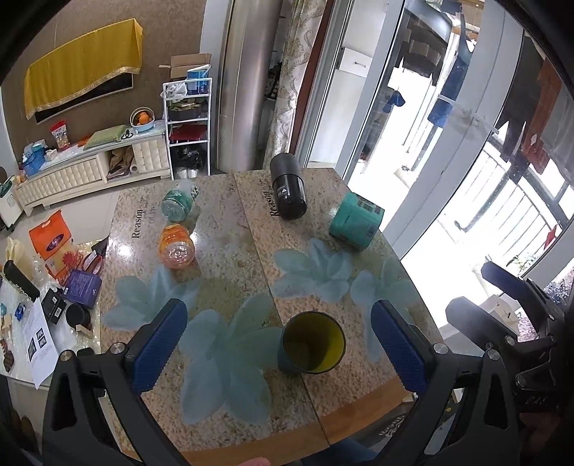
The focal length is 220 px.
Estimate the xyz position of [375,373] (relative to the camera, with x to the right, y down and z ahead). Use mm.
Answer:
(160, 235, 305)

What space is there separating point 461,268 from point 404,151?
1524mm

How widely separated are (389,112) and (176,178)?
5.906 ft

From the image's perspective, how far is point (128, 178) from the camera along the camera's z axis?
1448mm

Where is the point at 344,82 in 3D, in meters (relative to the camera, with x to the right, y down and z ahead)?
(0.466, -1.176, 1.305)

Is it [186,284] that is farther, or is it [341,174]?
[341,174]

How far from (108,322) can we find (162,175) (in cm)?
161.0

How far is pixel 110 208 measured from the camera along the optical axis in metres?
1.324

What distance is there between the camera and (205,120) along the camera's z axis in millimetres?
1379

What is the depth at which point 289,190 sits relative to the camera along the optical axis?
46.6 centimetres

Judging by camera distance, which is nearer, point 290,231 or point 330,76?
point 290,231

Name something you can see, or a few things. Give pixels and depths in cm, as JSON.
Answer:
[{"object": "black cylinder", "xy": [287, 186], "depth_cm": 47.1}, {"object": "green bottle", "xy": [178, 203], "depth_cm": 39.8}, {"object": "granite table", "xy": [230, 258], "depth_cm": 40.9}, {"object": "teal tin", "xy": [355, 220], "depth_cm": 41.9}, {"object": "orange jar", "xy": [176, 246], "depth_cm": 33.9}]

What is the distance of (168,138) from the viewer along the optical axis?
4.357 feet

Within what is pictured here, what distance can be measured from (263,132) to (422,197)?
1345 mm

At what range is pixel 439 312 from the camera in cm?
134.3

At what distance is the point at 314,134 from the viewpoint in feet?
5.329

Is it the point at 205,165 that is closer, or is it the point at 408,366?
the point at 408,366

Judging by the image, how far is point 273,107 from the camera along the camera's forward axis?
148.3cm
